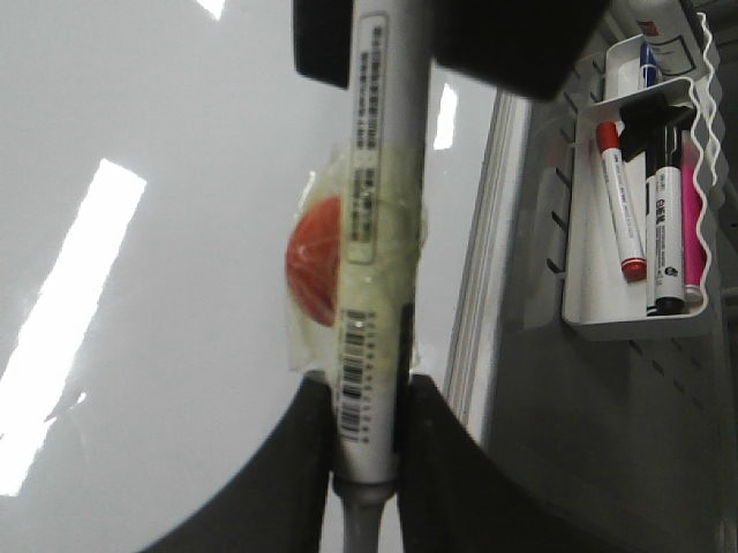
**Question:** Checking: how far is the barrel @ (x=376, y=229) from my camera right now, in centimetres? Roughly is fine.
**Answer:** 10

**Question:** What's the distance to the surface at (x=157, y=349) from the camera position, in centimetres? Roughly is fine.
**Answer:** 21

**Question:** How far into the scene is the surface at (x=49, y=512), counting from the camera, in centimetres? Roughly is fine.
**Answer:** 18

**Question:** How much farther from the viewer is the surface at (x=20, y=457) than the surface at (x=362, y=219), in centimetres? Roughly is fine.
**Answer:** 9

